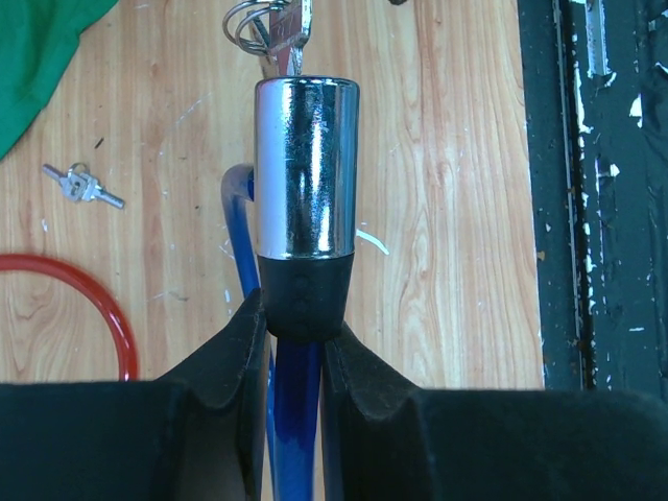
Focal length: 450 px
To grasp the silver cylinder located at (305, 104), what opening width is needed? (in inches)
Something like 0.9 inches.
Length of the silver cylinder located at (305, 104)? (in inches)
That's around 1.5 inches.
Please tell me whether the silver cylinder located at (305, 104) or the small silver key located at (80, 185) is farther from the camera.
That's the small silver key.
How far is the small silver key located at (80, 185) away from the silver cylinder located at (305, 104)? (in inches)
It's about 11.4 inches.
